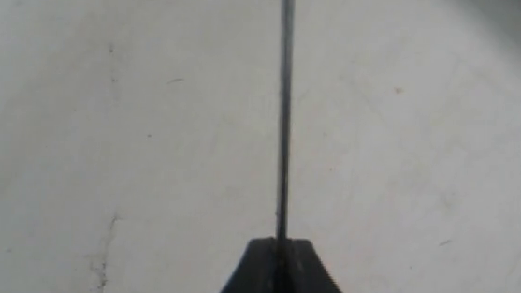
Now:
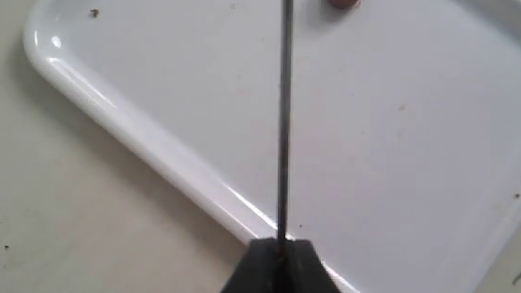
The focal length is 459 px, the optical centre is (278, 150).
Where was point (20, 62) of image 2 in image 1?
out of view
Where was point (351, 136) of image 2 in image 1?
out of view
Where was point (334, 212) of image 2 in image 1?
out of view
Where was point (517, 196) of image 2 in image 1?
out of view
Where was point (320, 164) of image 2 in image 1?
out of view
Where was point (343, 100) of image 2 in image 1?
out of view
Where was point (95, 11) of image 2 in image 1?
out of view
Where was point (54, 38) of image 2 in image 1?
out of view
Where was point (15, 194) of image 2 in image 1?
out of view
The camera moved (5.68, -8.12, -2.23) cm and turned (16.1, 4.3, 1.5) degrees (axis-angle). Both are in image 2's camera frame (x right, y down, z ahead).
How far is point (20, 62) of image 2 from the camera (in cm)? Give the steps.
In image 1: out of view, so can't triangulate
Estimated depth ≈ 24.5 cm
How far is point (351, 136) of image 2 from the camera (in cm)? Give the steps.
In image 1: out of view, so can't triangulate
Estimated depth ≈ 23.7 cm
